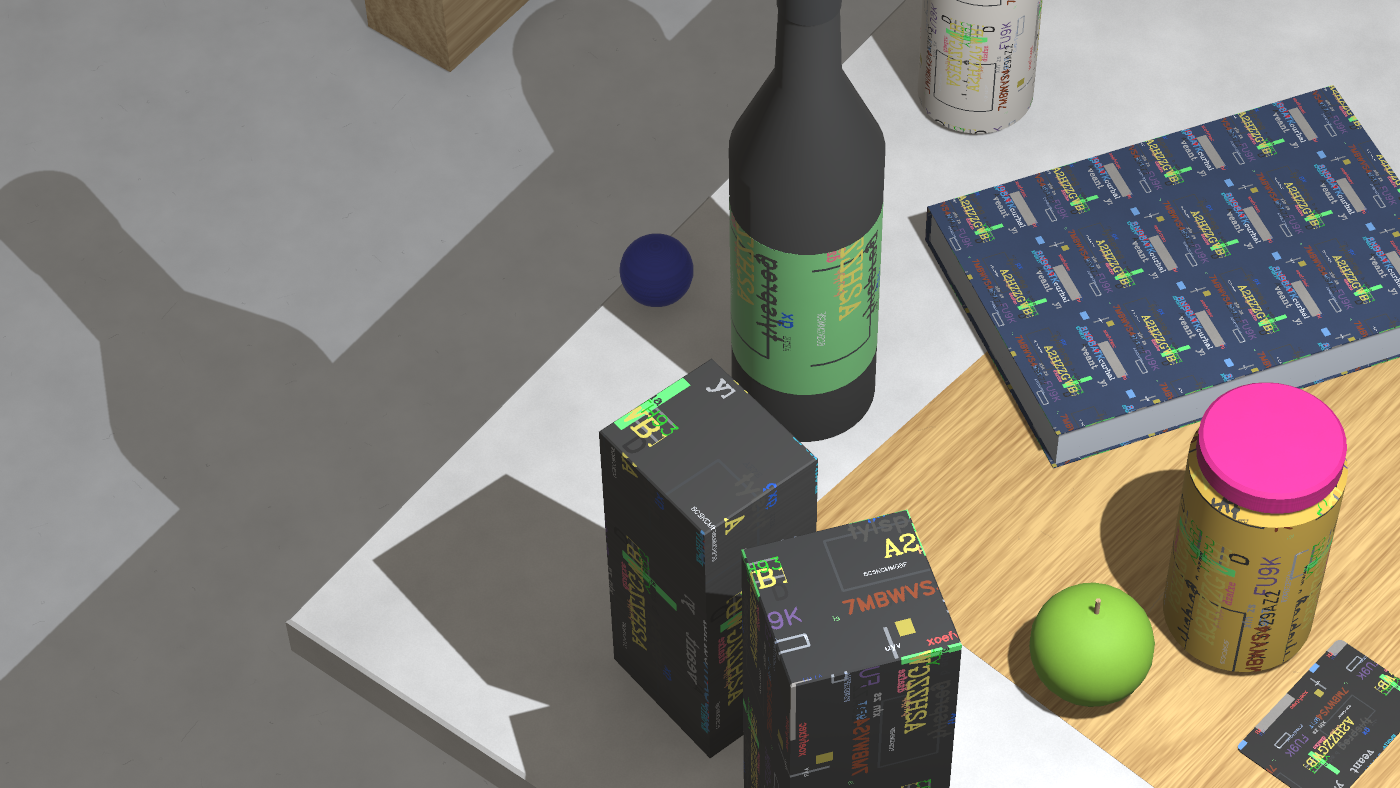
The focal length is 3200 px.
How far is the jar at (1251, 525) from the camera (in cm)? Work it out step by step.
Physical size ~ 7.2 cm
Opposite edges: (1178, 511), (1331, 542)
Size in the image = sqrt((1331 - 1178)**2 + (542 - 511)**2) = 156 px
Distance = focal length * physical size / size in the image = 3200 * 7.2 / 156 = 147.7 cm
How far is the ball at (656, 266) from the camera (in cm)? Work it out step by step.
Physical size ~ 3.9 cm
Opposite edges: (656, 233), (656, 306)
Size in the image = 306 - 233 = 73 px
Distance = focal length * physical size / size in the image = 3200 * 3.9 / 73 = 171.0 cm
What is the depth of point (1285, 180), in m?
1.739
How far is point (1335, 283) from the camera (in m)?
1.694
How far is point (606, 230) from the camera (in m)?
2.690
